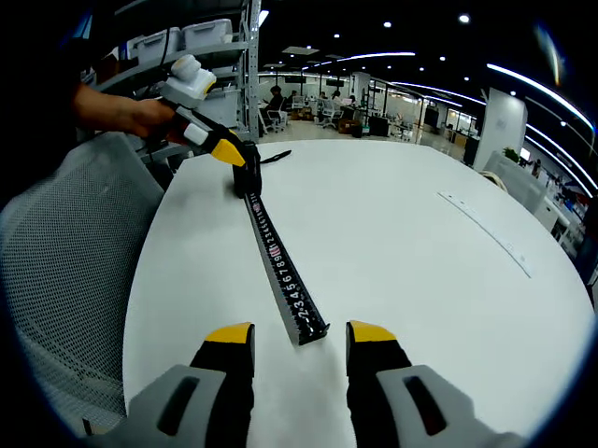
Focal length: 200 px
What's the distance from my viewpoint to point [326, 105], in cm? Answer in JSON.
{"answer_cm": 460.7}
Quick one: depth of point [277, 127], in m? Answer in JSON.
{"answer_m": 4.332}
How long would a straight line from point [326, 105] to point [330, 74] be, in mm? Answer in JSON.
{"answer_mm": 1950}
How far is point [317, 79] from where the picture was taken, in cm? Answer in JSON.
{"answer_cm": 510.5}
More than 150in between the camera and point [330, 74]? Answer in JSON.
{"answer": true}
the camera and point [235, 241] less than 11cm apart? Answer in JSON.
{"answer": false}
